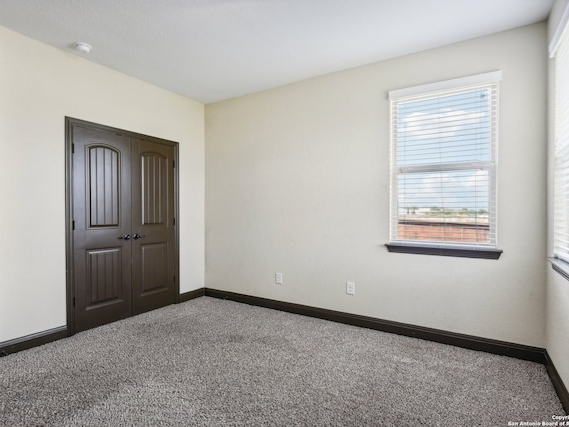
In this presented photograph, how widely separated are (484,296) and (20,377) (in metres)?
3.59

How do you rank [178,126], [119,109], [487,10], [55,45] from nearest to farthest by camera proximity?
[487,10] → [55,45] → [119,109] → [178,126]

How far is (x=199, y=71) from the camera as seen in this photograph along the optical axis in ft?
11.5

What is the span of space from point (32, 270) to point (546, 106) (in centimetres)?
438

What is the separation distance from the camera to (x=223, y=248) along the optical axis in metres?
4.46

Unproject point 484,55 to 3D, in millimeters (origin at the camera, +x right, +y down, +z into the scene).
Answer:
(1655, -1311, 2855)

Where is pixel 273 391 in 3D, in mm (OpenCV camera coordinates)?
(-73, 1147, 2175)

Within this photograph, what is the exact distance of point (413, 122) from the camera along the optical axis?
318 cm

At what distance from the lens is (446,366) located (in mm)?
2576

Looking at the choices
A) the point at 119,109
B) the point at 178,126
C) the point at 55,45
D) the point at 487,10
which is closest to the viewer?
the point at 487,10

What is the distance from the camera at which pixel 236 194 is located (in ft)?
14.2

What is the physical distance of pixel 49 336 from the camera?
293cm

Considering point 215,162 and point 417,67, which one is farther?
point 215,162

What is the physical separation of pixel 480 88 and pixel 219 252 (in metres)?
3.38

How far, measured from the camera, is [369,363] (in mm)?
2606

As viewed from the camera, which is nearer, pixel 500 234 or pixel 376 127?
pixel 500 234

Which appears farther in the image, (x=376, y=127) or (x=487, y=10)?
(x=376, y=127)

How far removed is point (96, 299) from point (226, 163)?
2.18 meters

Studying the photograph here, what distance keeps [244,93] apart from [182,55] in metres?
1.13

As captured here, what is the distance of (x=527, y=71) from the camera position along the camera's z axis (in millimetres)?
2705

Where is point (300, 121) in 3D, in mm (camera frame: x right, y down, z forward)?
(177, -1039, 3822)

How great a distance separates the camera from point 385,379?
2.36m

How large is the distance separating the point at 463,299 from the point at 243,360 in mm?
1933
